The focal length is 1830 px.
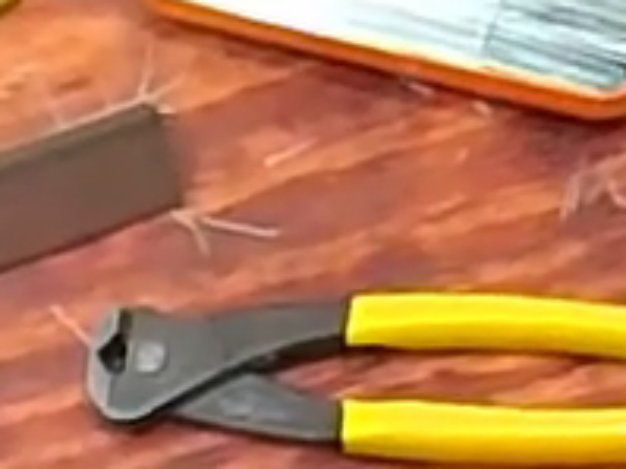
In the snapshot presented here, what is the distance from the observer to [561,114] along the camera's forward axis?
477 millimetres

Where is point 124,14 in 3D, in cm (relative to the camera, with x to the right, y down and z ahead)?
(-5.3, -6.1, 50.9)

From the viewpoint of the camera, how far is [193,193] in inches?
18.75

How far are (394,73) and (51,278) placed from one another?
10.7 centimetres

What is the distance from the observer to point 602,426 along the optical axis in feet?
1.409

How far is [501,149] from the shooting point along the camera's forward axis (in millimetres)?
481

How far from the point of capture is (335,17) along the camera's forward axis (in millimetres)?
499

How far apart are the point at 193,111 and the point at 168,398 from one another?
3.52 inches

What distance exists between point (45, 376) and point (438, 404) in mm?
98

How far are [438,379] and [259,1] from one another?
123 mm

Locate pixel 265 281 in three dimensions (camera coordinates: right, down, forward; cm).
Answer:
(-1.2, 1.2, 46.3)

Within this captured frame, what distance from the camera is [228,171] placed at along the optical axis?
1.588ft

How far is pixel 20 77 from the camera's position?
499 mm

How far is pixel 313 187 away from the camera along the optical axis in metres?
0.479

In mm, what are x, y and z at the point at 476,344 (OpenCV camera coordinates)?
(40, 27, 449)

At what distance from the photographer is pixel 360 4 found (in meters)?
0.500

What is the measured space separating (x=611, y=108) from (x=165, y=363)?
0.134 meters
